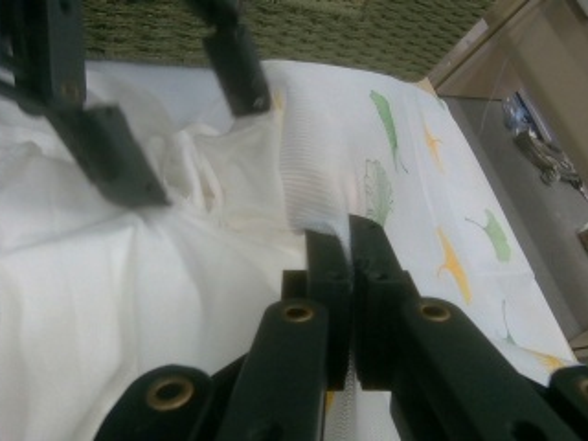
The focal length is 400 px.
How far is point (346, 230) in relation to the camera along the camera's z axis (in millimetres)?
112

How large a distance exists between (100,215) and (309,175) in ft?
0.469

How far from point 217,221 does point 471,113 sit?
171.1 centimetres

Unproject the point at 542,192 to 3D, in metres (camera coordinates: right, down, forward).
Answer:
(1.054, -0.120, 1.660)

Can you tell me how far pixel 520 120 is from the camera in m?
1.739

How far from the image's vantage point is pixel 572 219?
1.656 m

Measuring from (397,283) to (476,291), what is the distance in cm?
32.7

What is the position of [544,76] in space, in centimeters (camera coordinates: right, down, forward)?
(81.5, -46.8, 127.0)

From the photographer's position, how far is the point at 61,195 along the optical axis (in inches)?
8.78

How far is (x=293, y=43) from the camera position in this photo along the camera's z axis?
345 millimetres

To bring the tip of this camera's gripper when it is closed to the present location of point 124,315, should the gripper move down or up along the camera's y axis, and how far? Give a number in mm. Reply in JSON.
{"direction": "down", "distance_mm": 42}

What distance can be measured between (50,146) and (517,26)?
59.51 inches

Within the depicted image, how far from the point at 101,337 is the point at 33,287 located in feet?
0.134

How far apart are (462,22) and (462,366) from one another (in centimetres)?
42.5

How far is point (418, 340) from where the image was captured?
0.207ft

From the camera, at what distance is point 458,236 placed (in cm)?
38.5

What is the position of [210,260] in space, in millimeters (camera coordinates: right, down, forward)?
(-46, 22, 223)

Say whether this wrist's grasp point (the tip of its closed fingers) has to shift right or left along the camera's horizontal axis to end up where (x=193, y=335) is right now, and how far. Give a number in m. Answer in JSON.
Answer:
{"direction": "left", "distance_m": 0.063}

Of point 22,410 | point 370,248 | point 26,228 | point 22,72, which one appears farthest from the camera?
point 26,228

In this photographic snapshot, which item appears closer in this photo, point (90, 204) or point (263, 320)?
point (263, 320)

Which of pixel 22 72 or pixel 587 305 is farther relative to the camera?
pixel 587 305

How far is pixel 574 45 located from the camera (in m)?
1.174

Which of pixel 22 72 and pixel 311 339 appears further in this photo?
pixel 22 72

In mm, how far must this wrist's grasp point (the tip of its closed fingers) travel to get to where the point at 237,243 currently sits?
120

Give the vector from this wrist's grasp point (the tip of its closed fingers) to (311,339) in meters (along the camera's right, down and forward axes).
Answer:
(-0.008, 0.013, -0.048)

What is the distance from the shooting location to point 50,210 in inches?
8.59

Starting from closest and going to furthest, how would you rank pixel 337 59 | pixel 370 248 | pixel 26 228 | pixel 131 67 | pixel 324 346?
pixel 324 346 < pixel 370 248 < pixel 26 228 < pixel 131 67 < pixel 337 59
